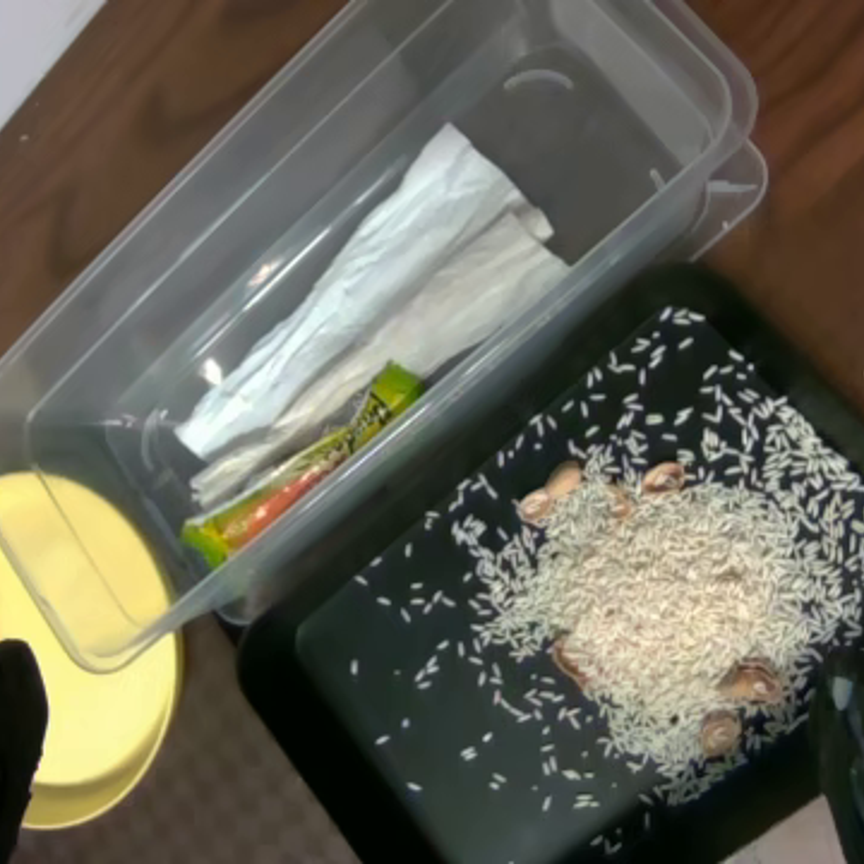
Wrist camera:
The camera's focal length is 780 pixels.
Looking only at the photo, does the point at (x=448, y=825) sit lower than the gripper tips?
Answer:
Yes
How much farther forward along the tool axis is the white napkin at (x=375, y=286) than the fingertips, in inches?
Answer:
Approximately 11.1 in
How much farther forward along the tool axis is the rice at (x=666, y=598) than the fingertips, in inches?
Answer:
Approximately 7.8 in
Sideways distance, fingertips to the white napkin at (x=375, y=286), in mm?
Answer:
Left 21 mm
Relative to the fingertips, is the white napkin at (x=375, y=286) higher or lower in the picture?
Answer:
Higher
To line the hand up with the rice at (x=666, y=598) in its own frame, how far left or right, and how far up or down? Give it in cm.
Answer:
Right 10.4 cm, down 13.1 cm
